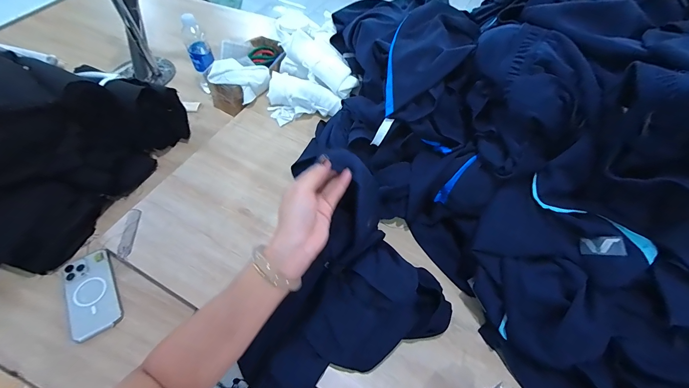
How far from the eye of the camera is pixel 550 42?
0.42 metres

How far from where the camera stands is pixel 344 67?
72.8 centimetres

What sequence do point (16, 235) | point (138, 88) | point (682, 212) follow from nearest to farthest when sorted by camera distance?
point (682, 212) < point (16, 235) < point (138, 88)

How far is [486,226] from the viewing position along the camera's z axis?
0.48m

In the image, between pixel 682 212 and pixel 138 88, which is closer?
pixel 682 212

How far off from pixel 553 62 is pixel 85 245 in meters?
0.87

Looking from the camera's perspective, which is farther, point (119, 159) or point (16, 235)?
point (119, 159)

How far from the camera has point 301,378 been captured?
45.2 centimetres

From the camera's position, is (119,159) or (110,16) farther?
(110,16)

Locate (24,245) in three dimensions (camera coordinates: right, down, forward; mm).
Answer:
(-574, 91, 531)

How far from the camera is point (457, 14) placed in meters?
0.59

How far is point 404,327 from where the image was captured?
1.502ft

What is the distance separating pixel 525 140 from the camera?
44.2 cm

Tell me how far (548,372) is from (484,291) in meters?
0.15

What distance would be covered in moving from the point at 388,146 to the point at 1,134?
69.6 centimetres

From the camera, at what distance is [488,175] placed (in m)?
0.49

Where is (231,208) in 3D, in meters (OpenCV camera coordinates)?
(-0.240, 0.032, 0.629)

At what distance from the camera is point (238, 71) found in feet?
2.57

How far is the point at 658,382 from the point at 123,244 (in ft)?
2.87

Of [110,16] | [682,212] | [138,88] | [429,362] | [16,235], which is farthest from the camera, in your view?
[110,16]

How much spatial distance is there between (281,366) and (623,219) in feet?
1.75

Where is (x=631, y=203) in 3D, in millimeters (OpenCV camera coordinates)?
(388, 12, 400)

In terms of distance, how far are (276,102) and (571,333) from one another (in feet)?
2.46
